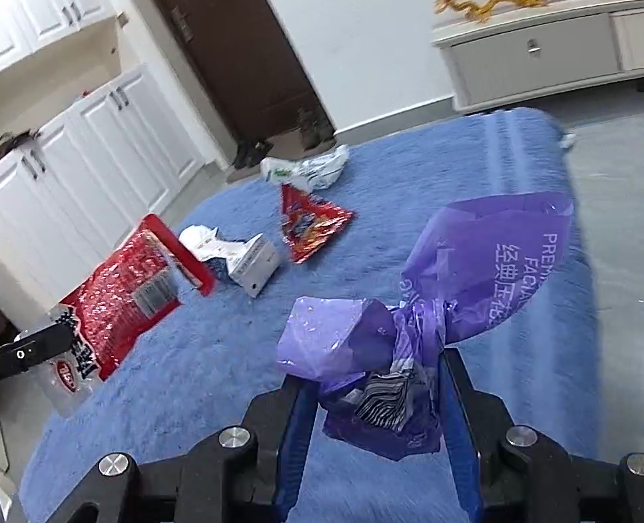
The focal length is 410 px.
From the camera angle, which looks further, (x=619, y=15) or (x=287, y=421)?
(x=619, y=15)

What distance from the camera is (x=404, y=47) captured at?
1.499m

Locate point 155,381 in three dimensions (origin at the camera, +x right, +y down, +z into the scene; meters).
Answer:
(-0.175, 0.123, 0.388)

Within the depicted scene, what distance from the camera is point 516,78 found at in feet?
3.890

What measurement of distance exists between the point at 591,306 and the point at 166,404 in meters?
0.362

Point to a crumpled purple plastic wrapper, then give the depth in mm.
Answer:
(450, 279), 112 mm

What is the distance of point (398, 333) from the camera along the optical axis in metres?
0.115

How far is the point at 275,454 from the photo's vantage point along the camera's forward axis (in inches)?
3.09

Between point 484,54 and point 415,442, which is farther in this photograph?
point 484,54

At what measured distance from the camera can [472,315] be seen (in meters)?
0.114

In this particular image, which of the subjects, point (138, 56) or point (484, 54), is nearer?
point (484, 54)

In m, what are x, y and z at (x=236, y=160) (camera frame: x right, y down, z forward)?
(-0.543, -0.628, 2.484)

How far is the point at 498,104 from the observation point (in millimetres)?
1278

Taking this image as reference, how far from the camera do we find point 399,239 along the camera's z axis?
36.3 centimetres

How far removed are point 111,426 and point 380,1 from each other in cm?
163.7

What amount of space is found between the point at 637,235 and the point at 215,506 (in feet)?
3.313

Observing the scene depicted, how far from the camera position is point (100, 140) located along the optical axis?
1.950m

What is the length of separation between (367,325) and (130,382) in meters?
0.395
